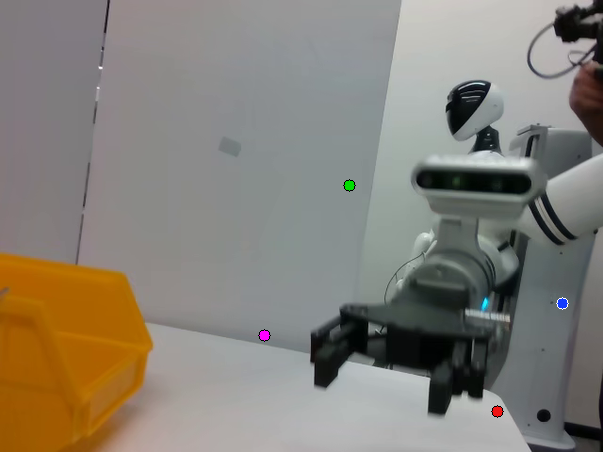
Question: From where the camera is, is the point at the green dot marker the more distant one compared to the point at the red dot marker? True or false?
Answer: true

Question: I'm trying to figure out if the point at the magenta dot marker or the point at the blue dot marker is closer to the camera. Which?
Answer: point at the magenta dot marker

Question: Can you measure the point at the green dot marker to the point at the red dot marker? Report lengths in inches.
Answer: 13.4

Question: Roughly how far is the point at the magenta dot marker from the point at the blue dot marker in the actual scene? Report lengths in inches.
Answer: 56.9

